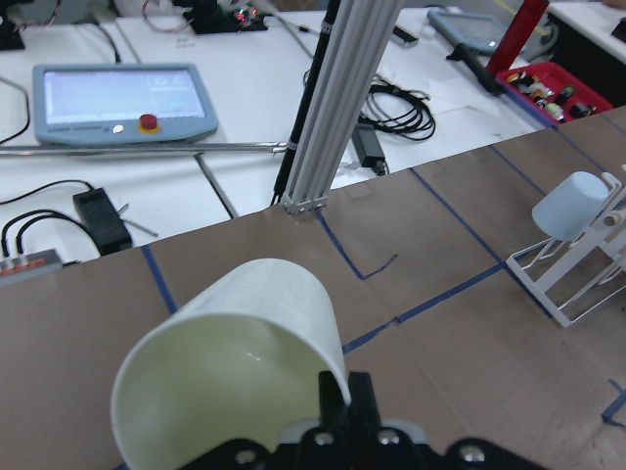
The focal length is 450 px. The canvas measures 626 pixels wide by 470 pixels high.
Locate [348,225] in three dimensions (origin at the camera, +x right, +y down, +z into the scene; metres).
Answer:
(0.051, -0.017, 0.692)

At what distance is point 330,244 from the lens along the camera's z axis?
0.658 m

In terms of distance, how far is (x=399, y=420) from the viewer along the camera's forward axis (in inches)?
20.25

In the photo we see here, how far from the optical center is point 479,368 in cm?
58.8

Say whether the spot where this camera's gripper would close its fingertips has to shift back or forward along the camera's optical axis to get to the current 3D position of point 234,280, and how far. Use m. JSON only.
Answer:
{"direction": "forward", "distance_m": 0.022}

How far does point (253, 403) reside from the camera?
19.0cm

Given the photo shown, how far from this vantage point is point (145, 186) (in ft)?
2.424

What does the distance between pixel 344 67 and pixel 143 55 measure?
2.165 ft

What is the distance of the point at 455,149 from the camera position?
1.053m

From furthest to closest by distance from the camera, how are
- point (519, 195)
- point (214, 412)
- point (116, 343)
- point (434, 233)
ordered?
point (519, 195), point (434, 233), point (116, 343), point (214, 412)

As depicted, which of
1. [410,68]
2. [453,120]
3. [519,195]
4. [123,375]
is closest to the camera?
[123,375]

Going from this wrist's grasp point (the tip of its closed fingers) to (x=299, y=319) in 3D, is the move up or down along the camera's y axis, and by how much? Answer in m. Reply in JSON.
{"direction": "up", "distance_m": 0.031}

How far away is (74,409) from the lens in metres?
0.439

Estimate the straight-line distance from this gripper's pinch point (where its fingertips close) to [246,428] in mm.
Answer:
49

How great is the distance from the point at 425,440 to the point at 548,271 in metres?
0.627

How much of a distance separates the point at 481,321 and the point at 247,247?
0.343m

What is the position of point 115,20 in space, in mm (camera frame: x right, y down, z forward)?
(-461, -500, 1045)

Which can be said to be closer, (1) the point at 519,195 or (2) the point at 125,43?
(1) the point at 519,195

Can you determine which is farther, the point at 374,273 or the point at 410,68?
the point at 410,68

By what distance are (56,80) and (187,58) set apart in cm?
29.5

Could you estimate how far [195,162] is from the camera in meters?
0.806

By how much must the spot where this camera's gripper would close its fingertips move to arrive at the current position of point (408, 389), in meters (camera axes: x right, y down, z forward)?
(0.099, 0.125, 0.383)

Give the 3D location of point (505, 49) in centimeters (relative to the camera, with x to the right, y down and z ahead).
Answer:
(53.8, -53.2, 128.6)

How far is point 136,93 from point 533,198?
77.3 cm

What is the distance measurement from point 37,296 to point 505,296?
0.620 m

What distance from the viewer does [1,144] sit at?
2.327ft

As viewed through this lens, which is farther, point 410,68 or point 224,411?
point 410,68
